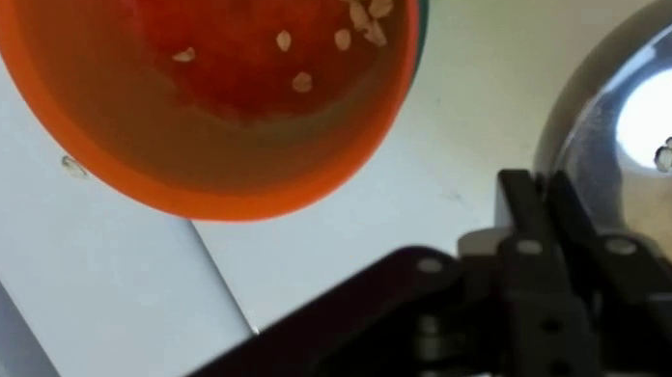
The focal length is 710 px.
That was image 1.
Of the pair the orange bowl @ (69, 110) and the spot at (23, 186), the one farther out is the spot at (23, 186).
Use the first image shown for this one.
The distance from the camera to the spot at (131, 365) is 31.0cm.
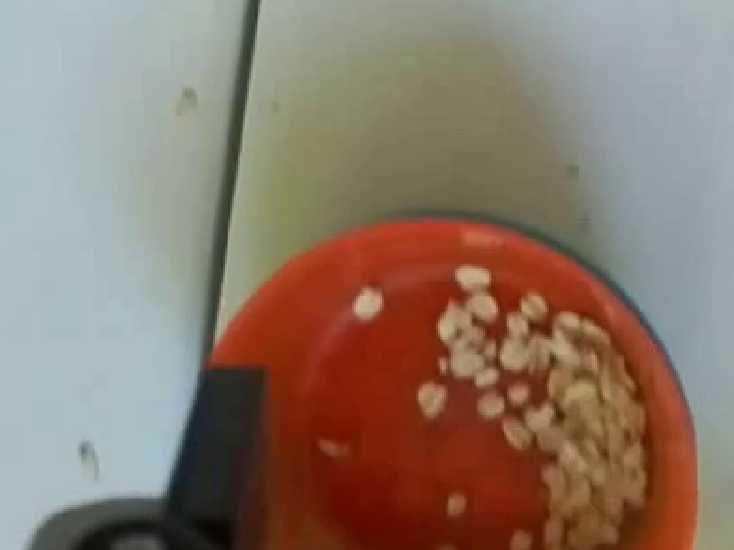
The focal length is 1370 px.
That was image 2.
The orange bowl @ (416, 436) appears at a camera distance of 36.2cm.
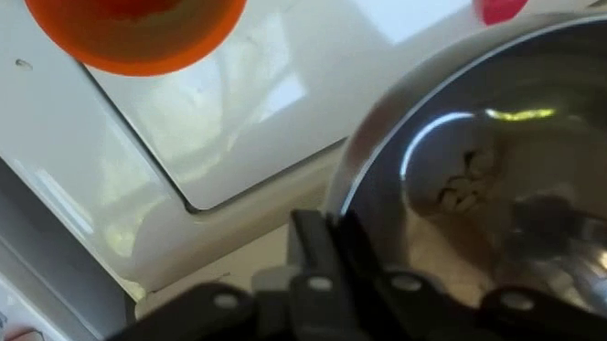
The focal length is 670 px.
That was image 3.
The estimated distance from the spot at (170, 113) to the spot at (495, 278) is 29.3cm.
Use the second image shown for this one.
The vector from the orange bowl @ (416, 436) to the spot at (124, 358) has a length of 8.8cm.
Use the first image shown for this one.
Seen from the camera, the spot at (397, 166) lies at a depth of 25.1cm.
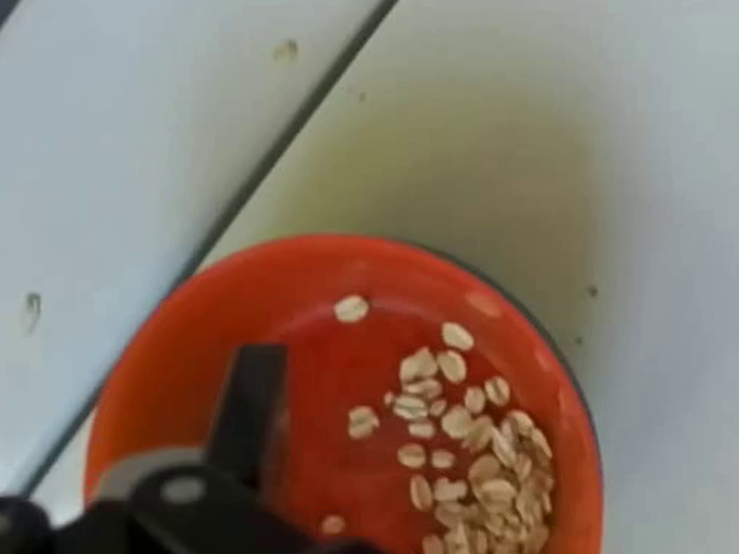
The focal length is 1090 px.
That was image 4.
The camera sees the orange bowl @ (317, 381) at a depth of 28.6cm.
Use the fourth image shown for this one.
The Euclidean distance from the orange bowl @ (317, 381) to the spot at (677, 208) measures 10.6cm.
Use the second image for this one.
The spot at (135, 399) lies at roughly 38.9cm from the camera.
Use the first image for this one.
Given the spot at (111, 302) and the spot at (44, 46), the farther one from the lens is the spot at (111, 302).
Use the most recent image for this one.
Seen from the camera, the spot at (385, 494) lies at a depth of 28.2cm.
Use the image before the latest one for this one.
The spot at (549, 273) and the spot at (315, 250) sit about 9.6cm from each other.
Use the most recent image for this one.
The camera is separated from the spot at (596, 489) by 23.8cm.
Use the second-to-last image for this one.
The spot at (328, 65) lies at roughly 47.0cm from the camera.
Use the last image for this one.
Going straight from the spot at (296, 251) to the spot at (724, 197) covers 11.9cm.
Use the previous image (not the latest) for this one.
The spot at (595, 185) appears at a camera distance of 20.6cm.
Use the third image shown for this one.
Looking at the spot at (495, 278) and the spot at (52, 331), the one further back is the spot at (52, 331).
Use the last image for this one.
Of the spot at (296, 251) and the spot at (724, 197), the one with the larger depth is the spot at (724, 197).
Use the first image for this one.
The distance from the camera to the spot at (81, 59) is 21.7cm.
